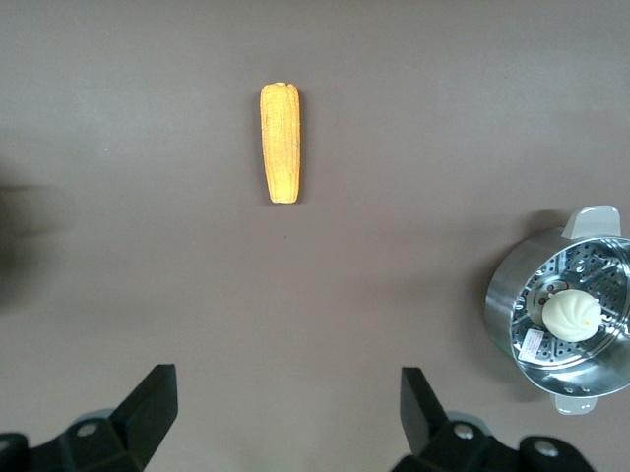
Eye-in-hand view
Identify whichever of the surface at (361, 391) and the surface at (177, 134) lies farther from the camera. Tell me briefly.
I'd go with the surface at (361, 391).
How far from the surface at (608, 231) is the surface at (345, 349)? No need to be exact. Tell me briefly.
Straight line: 16 in.
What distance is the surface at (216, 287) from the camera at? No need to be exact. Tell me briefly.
Depth: 22 in.
